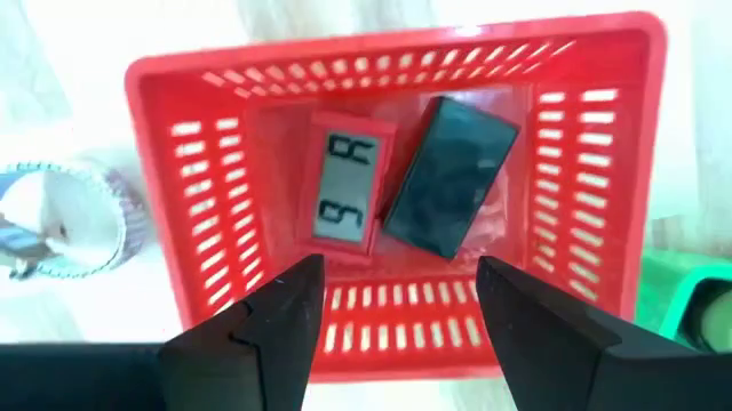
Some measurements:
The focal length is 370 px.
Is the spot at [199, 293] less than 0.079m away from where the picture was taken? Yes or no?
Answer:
No.
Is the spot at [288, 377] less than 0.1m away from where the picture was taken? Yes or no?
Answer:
Yes.
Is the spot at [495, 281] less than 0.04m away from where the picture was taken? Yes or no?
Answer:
No.
